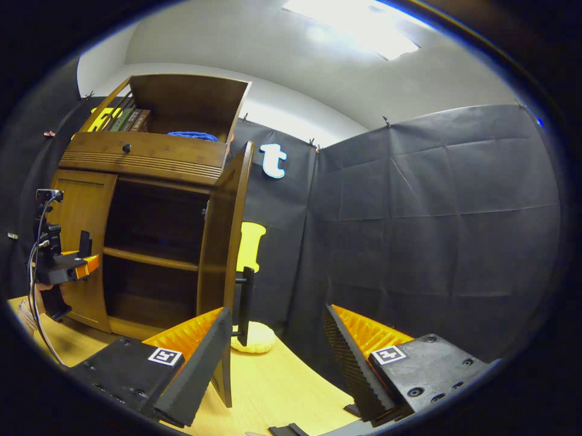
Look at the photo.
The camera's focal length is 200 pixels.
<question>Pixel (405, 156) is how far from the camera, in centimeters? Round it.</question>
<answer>Its depth is about 83 centimeters.</answer>
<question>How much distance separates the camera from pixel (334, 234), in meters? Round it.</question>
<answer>It's roughly 1.09 meters from the lens.</answer>
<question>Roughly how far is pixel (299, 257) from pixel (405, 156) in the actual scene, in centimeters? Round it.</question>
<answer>About 95 centimeters apart.</answer>
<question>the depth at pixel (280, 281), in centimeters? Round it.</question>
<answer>Approximately 120 centimeters.</answer>
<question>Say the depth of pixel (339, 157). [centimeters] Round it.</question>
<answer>It's roughly 127 centimeters from the lens.</answer>
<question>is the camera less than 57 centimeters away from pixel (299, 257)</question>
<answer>no</answer>
